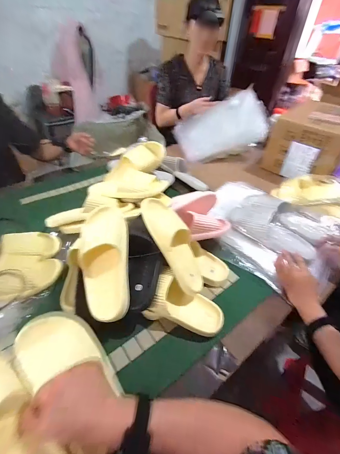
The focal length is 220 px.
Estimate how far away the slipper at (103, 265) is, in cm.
47.8
